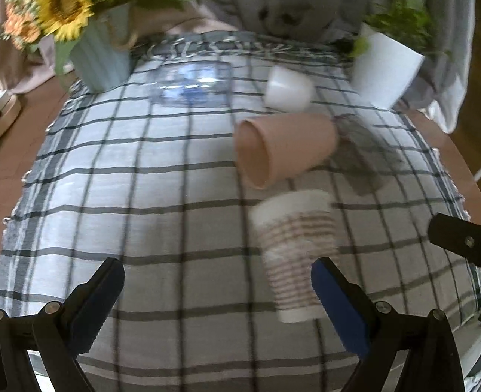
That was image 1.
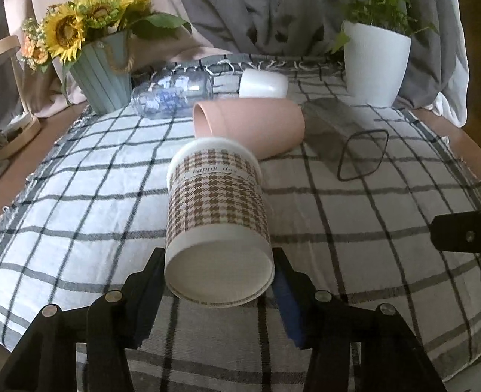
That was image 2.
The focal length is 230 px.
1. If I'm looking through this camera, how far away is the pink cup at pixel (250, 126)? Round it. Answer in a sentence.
The pink cup at pixel (250, 126) appears at a camera distance of 20 cm.
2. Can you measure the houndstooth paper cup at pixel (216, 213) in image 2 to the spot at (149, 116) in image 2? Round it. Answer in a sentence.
The Euclidean distance from the houndstooth paper cup at pixel (216, 213) in image 2 to the spot at (149, 116) in image 2 measures 30 cm.
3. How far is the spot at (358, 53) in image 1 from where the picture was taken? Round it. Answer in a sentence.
From the lens, the spot at (358, 53) in image 1 is about 30 cm away.
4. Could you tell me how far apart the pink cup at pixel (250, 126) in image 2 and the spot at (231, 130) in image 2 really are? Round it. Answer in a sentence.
The distance of the pink cup at pixel (250, 126) in image 2 from the spot at (231, 130) in image 2 is about 2 cm.
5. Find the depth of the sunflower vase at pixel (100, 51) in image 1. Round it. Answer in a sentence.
The sunflower vase at pixel (100, 51) in image 1 sits 27 cm from the camera.
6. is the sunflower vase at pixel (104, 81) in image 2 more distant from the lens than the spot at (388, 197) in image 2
Yes.
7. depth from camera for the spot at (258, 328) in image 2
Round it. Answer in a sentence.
The z-distance from the camera to the spot at (258, 328) in image 2 is 13 cm.
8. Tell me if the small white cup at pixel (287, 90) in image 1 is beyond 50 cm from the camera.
No.
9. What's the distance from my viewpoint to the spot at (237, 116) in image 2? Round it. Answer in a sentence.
The spot at (237, 116) in image 2 lies at roughly 20 cm from the camera.
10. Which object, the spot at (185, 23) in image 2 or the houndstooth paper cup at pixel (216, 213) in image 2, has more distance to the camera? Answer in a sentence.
As for the spot at (185, 23) in image 2 and the houndstooth paper cup at pixel (216, 213) in image 2, the farther away is the spot at (185, 23) in image 2.
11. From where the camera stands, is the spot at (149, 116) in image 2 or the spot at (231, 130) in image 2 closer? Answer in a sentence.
Checking the spot at (149, 116) in image 2 against the spot at (231, 130) in image 2, the one with less depth is the spot at (231, 130) in image 2.
